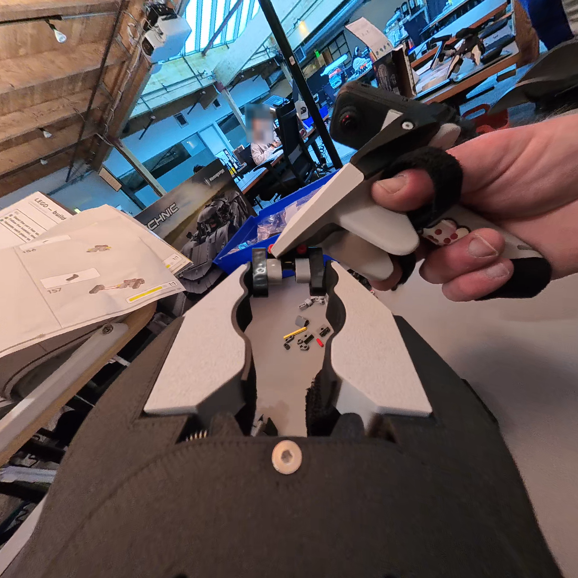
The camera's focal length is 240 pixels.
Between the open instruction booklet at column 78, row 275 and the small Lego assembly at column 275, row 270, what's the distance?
Measured point to point, the open instruction booklet at column 78, row 275 and the small Lego assembly at column 275, row 270 are 308 millimeters apart.
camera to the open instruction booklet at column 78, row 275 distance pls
The depth of the open instruction booklet at column 78, row 275 is 304 millimeters.
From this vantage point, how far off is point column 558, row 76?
Point column 558, row 76 has a depth from the camera of 308 millimeters.
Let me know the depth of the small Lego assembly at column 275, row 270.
In camera coordinates, the small Lego assembly at column 275, row 270 has a depth of 134 millimeters.
